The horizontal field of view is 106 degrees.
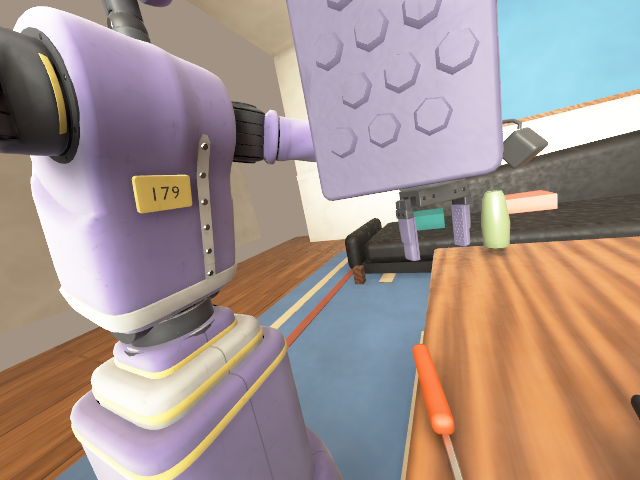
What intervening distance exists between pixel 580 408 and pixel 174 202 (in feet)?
1.733

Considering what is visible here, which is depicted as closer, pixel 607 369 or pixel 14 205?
pixel 607 369

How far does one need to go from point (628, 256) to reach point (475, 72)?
935mm

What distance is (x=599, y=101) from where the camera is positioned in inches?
88.07

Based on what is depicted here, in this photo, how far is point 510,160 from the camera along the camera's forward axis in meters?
0.207

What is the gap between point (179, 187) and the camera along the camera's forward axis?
0.294 m

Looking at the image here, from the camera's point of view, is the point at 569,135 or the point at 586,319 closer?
the point at 586,319

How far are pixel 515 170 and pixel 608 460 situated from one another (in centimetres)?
271.3

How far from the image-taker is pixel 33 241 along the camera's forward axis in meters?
2.713

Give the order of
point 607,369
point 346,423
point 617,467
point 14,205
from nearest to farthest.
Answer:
1. point 617,467
2. point 607,369
3. point 346,423
4. point 14,205

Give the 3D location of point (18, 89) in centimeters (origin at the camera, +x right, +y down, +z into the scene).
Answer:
(-23.8, -11.9, 19.0)

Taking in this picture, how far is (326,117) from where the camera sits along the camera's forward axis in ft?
0.082

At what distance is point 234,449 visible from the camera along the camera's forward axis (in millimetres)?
326

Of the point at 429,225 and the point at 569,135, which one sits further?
the point at 569,135

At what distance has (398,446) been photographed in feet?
2.291

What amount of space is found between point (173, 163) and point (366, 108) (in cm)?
32.3

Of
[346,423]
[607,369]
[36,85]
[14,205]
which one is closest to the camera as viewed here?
[36,85]

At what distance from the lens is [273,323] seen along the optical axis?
154.7cm

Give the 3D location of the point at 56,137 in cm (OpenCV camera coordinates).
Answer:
(-23.1, -9.0, 21.1)

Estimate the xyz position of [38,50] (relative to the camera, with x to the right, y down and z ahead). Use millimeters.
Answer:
(-226, -152, 194)

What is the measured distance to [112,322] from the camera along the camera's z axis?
0.901 ft

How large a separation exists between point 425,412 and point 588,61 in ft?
11.562

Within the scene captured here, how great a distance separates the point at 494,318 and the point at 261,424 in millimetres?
451
